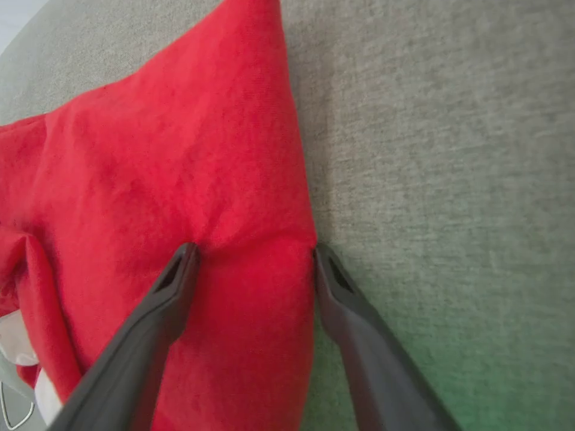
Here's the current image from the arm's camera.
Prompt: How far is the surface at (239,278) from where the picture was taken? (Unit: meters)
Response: 0.101 meters

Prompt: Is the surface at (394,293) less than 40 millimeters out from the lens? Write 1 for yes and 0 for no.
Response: 0

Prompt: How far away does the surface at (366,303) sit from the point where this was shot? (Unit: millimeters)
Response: 81 millimeters

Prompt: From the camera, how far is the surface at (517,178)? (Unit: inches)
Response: 3.3 inches

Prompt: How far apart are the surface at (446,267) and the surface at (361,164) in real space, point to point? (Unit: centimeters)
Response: 4.0 centimeters

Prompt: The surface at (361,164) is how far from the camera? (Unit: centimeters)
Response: 10.0 centimeters

